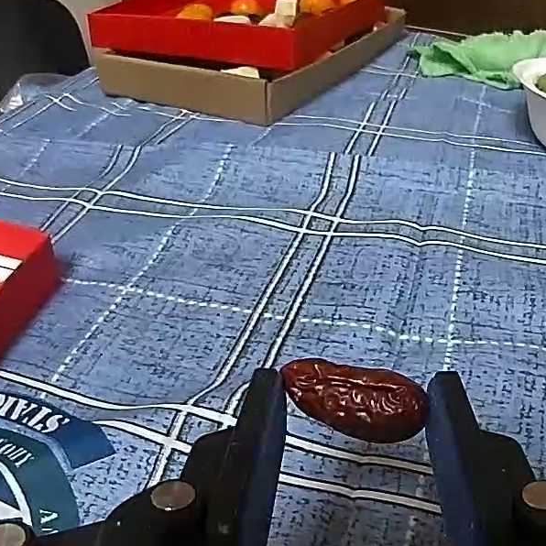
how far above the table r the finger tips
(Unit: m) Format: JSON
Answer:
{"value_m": 0.064}
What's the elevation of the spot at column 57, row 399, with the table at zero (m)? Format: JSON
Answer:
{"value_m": 0.000}
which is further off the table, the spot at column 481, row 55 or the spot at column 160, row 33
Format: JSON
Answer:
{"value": "spot at column 160, row 33"}
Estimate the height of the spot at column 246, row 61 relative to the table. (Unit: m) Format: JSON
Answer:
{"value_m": 0.037}
